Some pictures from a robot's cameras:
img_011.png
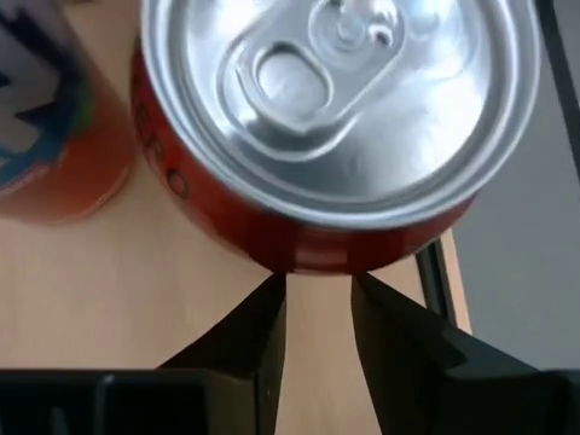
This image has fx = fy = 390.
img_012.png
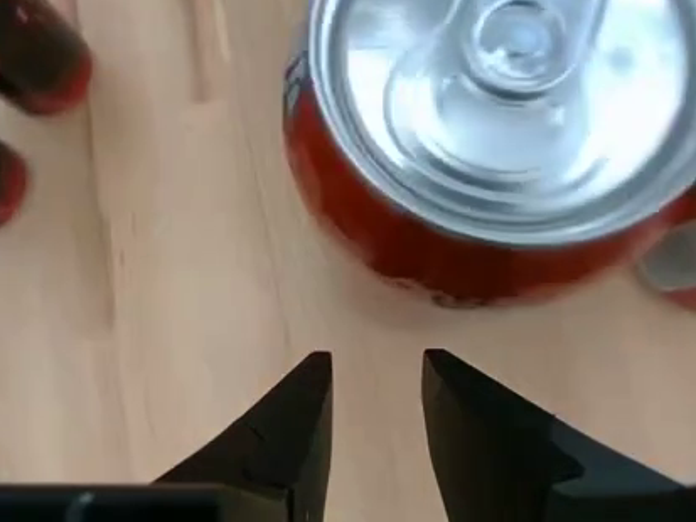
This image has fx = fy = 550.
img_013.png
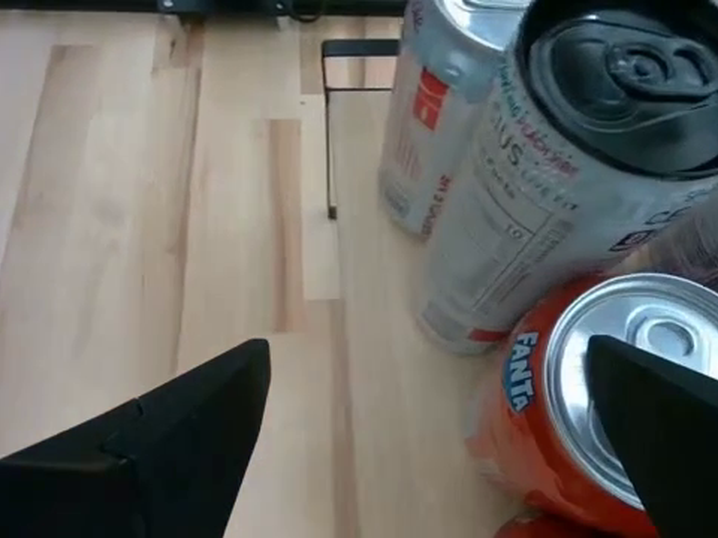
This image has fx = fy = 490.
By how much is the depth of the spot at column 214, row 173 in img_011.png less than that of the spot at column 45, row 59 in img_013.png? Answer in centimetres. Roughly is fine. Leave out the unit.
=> 39
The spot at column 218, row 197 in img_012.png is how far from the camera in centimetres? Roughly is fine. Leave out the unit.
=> 35
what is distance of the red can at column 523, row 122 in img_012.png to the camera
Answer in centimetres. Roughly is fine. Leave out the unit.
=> 7
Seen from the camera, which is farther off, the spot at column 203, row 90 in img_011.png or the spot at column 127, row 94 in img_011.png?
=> spot at column 127, row 94 in img_011.png
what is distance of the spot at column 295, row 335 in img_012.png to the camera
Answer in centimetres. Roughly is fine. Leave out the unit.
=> 34
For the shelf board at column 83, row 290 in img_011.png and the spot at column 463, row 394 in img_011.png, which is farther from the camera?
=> shelf board at column 83, row 290 in img_011.png
